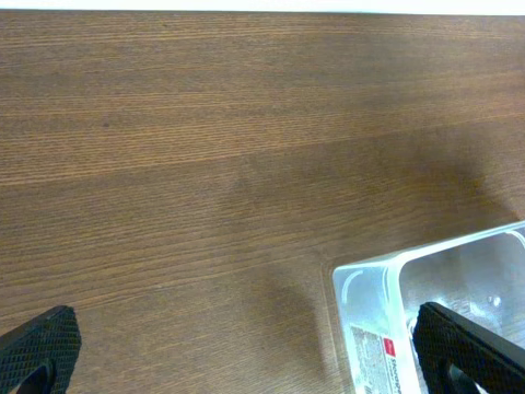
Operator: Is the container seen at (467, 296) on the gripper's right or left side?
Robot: right
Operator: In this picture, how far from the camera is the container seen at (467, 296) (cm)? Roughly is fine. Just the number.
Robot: 39
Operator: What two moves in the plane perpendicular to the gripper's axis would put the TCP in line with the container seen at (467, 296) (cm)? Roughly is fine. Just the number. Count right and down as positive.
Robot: (24, 20)
